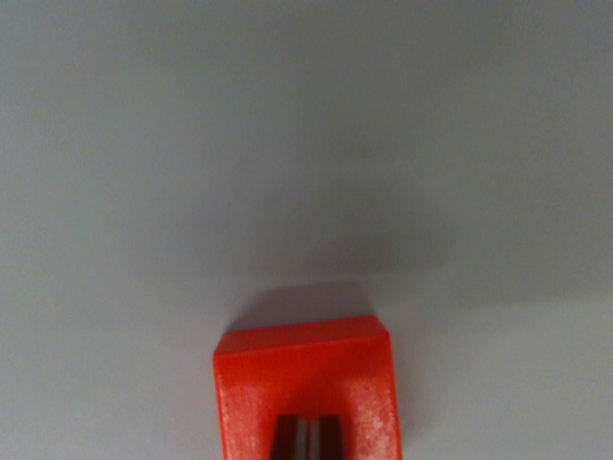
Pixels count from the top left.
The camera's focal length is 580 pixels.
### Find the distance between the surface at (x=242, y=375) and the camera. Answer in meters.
Estimated at 0.146 meters.

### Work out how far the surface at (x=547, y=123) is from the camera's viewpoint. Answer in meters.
It's about 0.163 meters away.

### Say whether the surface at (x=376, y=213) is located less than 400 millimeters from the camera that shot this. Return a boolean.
true

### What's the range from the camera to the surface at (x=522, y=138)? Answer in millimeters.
163 millimeters, roughly.

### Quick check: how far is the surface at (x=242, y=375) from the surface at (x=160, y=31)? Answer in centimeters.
They're about 9.2 centimeters apart.

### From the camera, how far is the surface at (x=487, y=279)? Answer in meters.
The depth is 0.166 meters.

